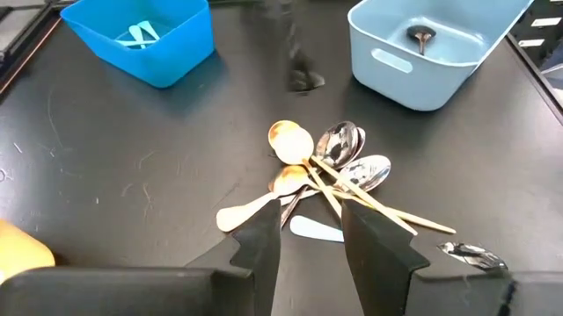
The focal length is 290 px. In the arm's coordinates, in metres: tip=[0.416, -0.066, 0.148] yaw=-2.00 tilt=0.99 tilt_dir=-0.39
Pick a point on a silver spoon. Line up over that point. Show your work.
Silver spoon: at (337, 147)
Where the gripper would land: (308, 292)
Gap right in the picture ≈ 0.033 m
Gap up in the picture ≈ 0.124 m
Picture right, in the arm's axes = (cos(yaw), sin(yaw)) = (cos(-2.00), sin(-2.00)) = (-0.416, -0.909)
Picture up, in the arm's axes = (-sin(yaw), cos(yaw)) = (0.909, -0.416)
Move = gap right × picture right + gap up × picture up = 0.033 × (-0.416, -0.909) + 0.124 × (0.909, -0.416) = (0.099, -0.082) m
Goal = tip + move = (0.416, -0.066) + (0.099, -0.082) = (0.515, -0.148) m
Distance to move = √(0.099² + (-0.082)²) = 0.129 m
Already lined up (within 0.02 m)? 0.129 ≥ 0.02, so no
